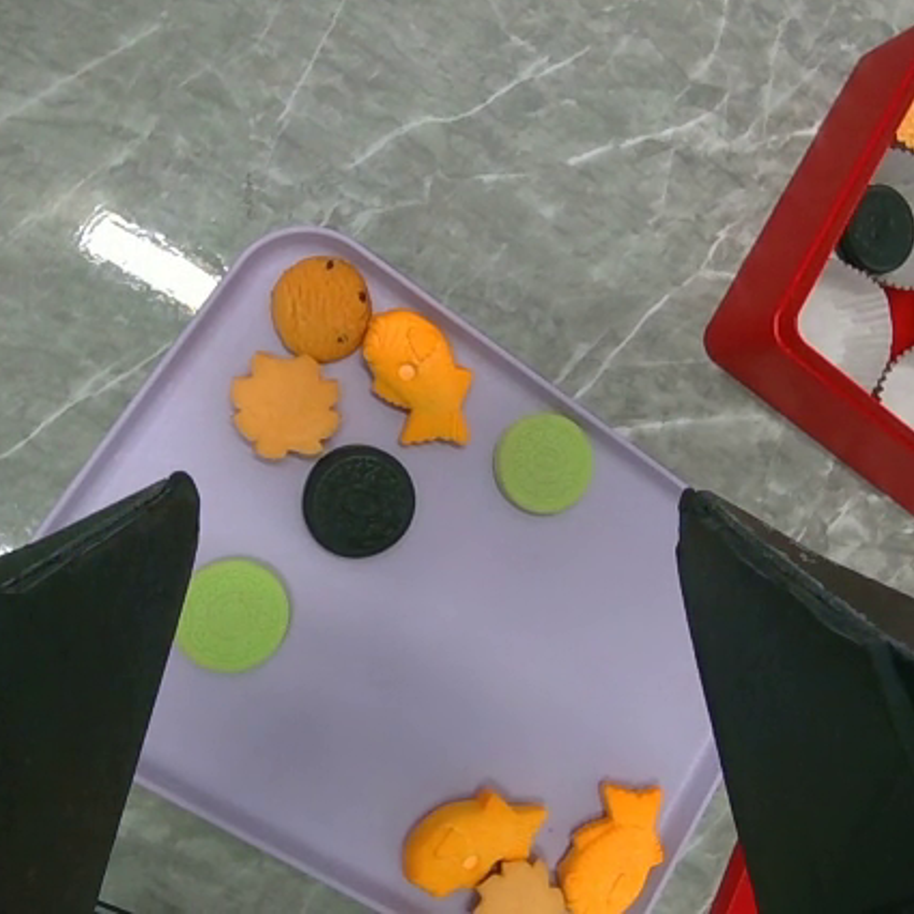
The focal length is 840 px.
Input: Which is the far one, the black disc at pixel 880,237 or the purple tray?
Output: The black disc.
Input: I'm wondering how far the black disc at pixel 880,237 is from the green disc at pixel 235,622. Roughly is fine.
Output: 35 cm.
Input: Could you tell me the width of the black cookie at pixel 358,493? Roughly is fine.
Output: 4 cm.
